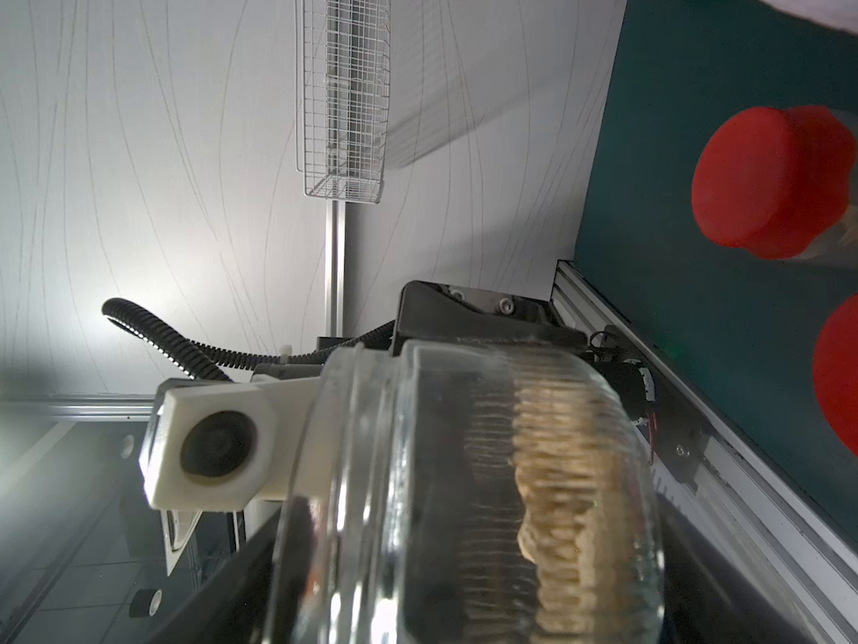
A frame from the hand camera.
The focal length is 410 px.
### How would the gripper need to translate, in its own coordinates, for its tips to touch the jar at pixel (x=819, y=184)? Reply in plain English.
For the jaws to reach the jar at pixel (x=819, y=184), they need to travel 15.5 centimetres right, 4.3 centimetres up and 12.2 centimetres forward.

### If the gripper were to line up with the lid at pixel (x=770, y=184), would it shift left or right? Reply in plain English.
Compared with the jaws, the lid at pixel (x=770, y=184) is off to the right.

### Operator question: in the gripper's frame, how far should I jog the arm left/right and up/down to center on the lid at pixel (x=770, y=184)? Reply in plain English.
In the gripper's frame, pointing the fingers straight at the lid at pixel (x=770, y=184) calls for a shift of 13.9 centimetres right and 4.1 centimetres up.

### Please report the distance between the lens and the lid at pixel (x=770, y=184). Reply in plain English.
The lid at pixel (x=770, y=184) has a depth from the camera of 19.2 centimetres.

